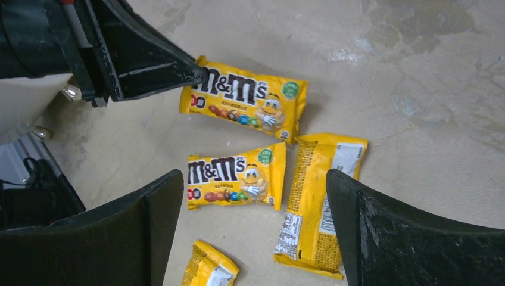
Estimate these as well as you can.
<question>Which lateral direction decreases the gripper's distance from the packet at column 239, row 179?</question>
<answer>left</answer>
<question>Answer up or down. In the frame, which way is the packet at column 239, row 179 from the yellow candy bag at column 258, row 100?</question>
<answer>down</answer>
